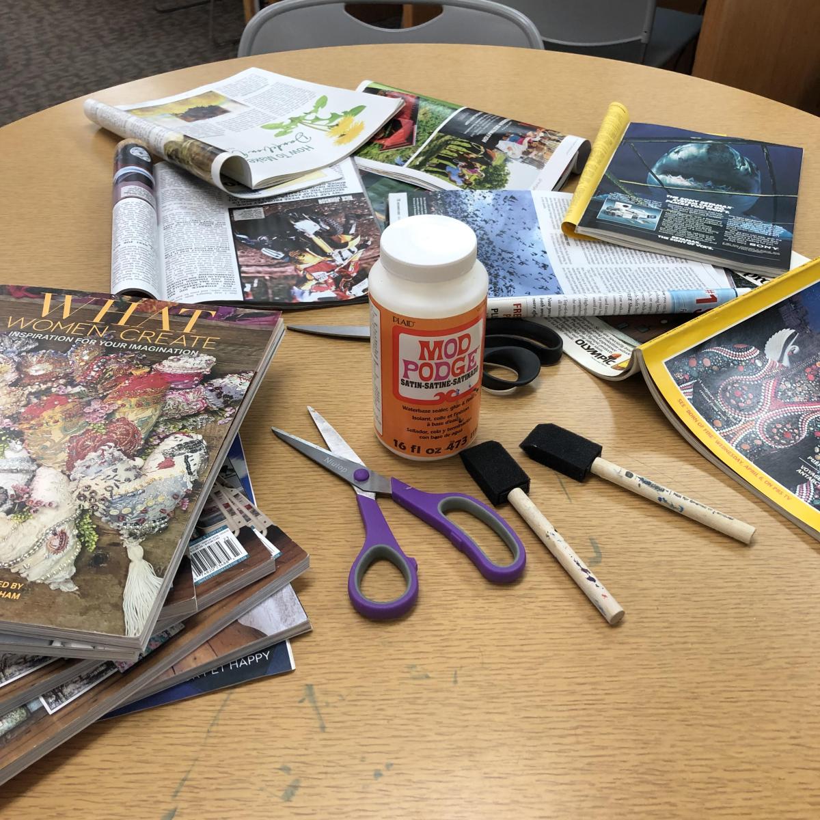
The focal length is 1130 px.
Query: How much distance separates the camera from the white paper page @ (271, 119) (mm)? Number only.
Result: 1026
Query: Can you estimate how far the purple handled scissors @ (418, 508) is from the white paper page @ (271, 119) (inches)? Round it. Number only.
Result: 20
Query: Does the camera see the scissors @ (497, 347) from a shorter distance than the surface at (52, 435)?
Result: No
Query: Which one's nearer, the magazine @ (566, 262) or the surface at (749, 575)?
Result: surface at (749, 575)
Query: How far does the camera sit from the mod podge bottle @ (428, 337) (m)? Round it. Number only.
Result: 0.63
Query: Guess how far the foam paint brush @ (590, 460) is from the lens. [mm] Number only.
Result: 695
